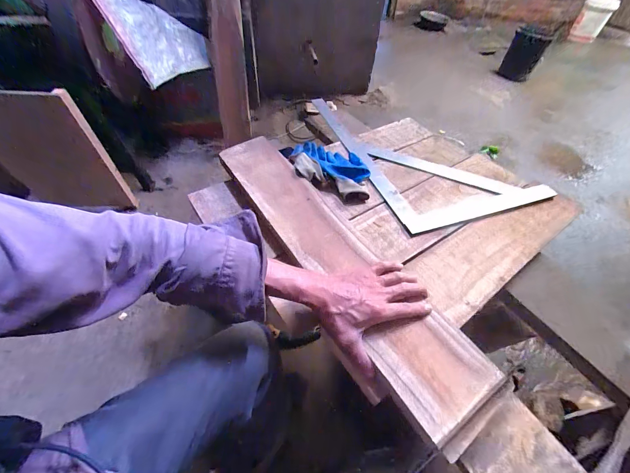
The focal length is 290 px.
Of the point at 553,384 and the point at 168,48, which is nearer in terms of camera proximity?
the point at 553,384

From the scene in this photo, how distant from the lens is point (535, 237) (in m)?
0.595

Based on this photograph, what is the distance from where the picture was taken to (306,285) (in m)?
0.396

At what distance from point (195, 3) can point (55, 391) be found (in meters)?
1.405

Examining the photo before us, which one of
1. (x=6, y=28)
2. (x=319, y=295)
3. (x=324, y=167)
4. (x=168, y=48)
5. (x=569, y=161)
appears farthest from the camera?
(x=569, y=161)

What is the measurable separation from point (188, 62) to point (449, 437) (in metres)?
1.467

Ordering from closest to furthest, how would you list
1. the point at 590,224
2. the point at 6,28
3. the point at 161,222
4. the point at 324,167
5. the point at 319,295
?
the point at 161,222 → the point at 319,295 → the point at 324,167 → the point at 6,28 → the point at 590,224

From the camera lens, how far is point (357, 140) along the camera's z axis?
79.8cm

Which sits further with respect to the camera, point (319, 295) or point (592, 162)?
point (592, 162)

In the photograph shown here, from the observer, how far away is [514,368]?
926 millimetres

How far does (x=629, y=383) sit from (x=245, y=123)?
61.10 inches

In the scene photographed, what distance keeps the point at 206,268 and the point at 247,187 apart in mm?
284

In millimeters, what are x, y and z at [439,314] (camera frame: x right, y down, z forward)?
(189, 118, 433)

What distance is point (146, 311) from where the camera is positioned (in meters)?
0.966

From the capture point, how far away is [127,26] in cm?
94.6

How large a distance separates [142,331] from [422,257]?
0.909 m

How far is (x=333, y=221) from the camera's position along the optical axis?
542 millimetres

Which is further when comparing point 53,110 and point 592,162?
point 592,162

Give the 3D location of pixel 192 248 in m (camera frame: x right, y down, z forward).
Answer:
(-0.146, 0.014, 0.341)

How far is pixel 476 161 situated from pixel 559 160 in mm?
1352

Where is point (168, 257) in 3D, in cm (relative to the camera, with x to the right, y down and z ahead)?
(-16.8, 2.4, 32.6)

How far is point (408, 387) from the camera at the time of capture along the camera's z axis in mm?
370

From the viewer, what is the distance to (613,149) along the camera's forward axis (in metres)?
1.905
